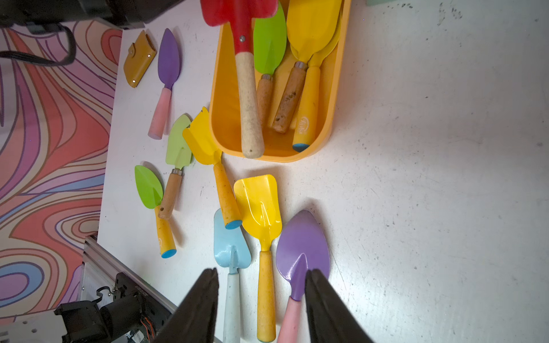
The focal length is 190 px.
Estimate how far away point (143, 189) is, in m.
0.426
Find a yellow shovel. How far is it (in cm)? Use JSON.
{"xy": [256, 192], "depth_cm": 28.6}
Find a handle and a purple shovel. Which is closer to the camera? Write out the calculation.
Handle: at (250, 125), depth ≈ 17.8 cm
Purple shovel: at (168, 53), depth ≈ 40.9 cm
Compare the depths: 17.8 < 40.9
Closer to the camera: handle
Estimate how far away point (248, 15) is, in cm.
17.3
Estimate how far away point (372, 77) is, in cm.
23.2
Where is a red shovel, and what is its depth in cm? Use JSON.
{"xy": [237, 12], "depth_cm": 17.0}
